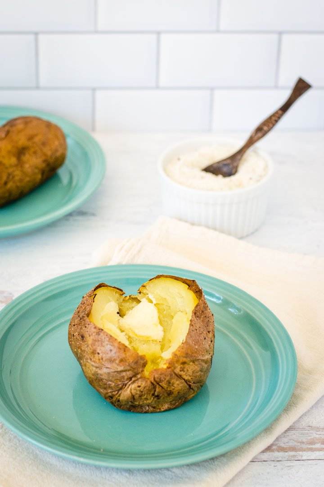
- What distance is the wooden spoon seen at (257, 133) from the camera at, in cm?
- 81.9 centimetres
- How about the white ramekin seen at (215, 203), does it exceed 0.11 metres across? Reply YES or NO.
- NO
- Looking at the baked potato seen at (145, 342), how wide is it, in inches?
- 3.0 inches
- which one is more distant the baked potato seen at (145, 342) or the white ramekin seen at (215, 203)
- The white ramekin
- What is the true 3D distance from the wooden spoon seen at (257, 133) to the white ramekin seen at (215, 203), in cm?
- 7.5 centimetres
